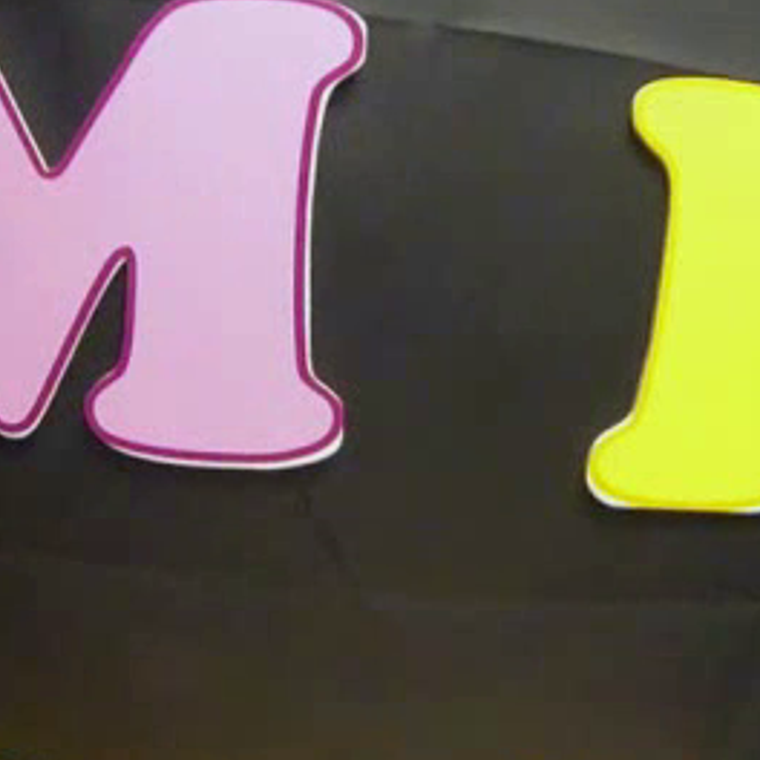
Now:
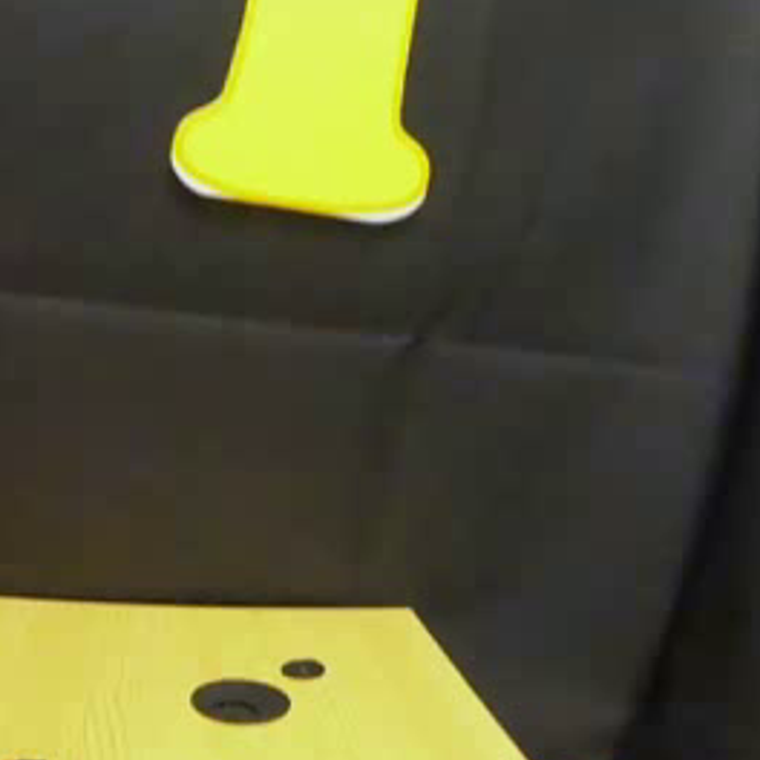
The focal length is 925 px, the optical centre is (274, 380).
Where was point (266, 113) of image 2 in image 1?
[671, 425]
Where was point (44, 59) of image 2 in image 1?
[471, 382]
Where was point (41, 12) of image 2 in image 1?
[465, 335]
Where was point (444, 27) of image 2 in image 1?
out of view
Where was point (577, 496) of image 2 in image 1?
out of view
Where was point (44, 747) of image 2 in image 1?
out of view
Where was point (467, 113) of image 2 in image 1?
out of view
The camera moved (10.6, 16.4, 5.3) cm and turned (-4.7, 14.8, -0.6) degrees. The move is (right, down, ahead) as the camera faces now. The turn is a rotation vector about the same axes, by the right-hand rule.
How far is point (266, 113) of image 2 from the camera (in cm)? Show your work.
Same point in image 1: (671, 425)
Lens distortion: too large to triangulate
Depth by eye ≈ 52.3 cm
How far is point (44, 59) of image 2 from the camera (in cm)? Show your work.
Same point in image 1: (471, 382)
Lens distortion: too large to triangulate
Depth by eye ≈ 48.4 cm
